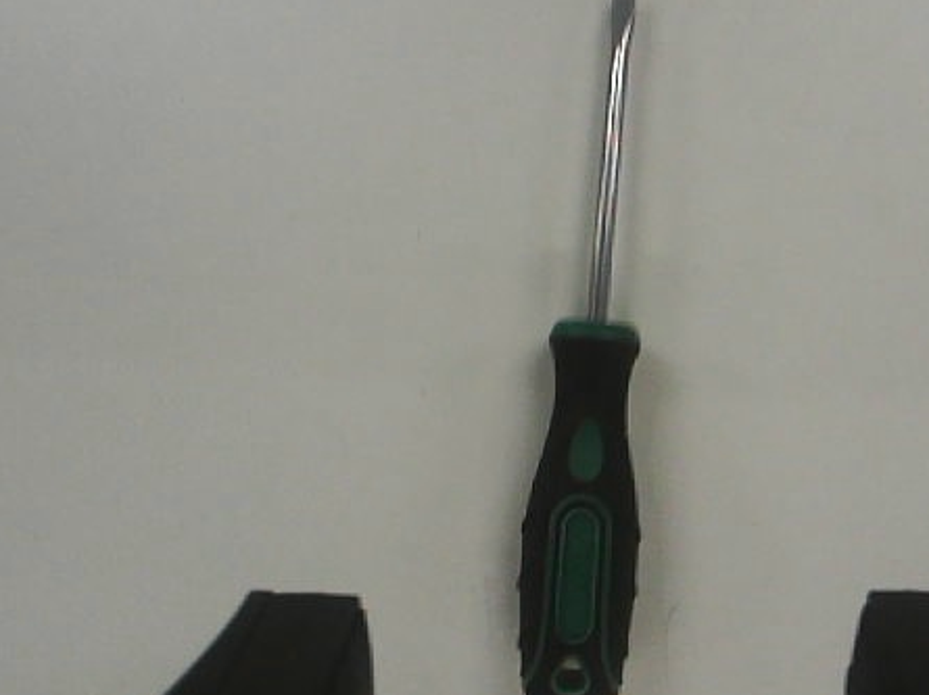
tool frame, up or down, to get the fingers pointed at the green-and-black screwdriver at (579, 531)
down

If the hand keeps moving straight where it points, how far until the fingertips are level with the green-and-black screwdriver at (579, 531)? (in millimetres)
136 millimetres

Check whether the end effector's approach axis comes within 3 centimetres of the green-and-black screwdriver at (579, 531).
no

